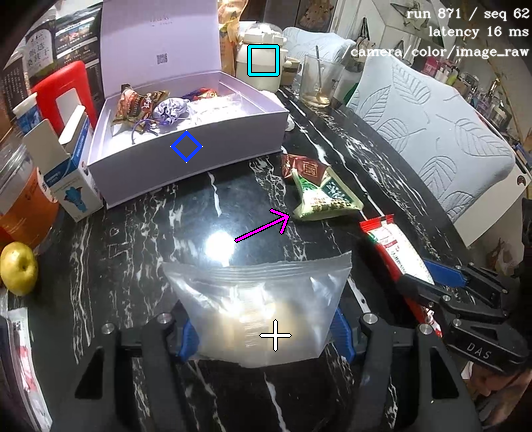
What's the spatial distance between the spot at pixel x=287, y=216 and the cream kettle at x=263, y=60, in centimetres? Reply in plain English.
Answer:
My estimate is 31.3cm.
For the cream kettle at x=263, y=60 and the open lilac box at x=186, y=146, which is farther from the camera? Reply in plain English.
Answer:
the cream kettle
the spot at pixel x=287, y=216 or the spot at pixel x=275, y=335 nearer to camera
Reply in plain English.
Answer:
It looks like the spot at pixel x=275, y=335 is nearer.
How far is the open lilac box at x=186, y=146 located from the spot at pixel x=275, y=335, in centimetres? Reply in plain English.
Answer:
It's about 17.6cm.
